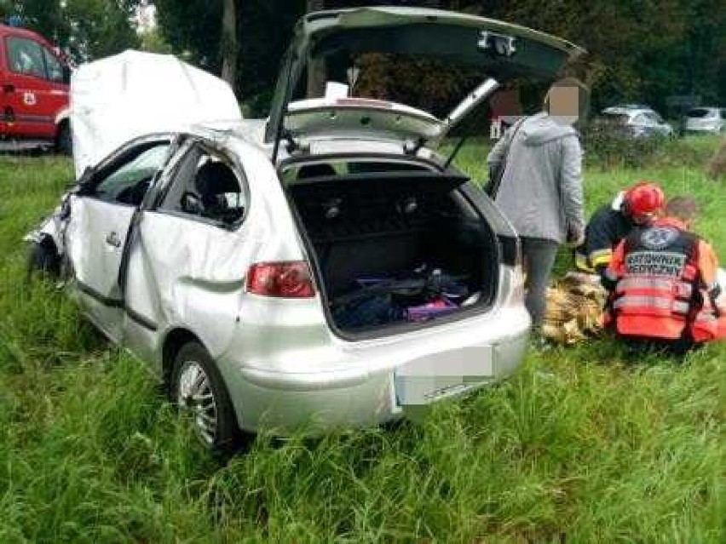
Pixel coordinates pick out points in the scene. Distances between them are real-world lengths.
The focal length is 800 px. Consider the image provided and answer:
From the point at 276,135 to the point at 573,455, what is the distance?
1.89 metres

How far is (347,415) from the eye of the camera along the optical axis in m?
3.00

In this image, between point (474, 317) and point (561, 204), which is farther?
point (561, 204)

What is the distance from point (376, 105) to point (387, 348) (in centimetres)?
116

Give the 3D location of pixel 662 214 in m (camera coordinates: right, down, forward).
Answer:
(2.07, -0.40, 5.53)

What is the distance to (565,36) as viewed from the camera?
17.5 metres

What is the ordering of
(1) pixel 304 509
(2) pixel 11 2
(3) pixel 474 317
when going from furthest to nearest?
(2) pixel 11 2 → (3) pixel 474 317 → (1) pixel 304 509

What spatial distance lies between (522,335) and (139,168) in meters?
2.34

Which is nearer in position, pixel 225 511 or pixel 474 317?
pixel 225 511

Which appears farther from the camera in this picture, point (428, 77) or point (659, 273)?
point (428, 77)

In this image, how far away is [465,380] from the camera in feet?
11.1

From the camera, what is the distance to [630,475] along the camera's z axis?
3.31 m

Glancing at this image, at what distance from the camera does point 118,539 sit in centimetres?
274

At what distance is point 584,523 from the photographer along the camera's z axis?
3.02 m

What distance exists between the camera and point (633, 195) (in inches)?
222

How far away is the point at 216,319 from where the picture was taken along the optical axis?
3.11 metres

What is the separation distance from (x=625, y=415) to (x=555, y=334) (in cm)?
132

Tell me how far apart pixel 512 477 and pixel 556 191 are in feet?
6.63

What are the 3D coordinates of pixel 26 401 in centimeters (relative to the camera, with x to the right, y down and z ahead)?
(-156, 60, 371)

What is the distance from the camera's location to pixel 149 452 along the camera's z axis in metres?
3.19

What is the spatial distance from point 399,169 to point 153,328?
1388 millimetres

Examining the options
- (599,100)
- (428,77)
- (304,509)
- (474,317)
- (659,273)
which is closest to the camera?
(304,509)

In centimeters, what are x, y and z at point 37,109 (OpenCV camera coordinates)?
(-506, -253, 1241)
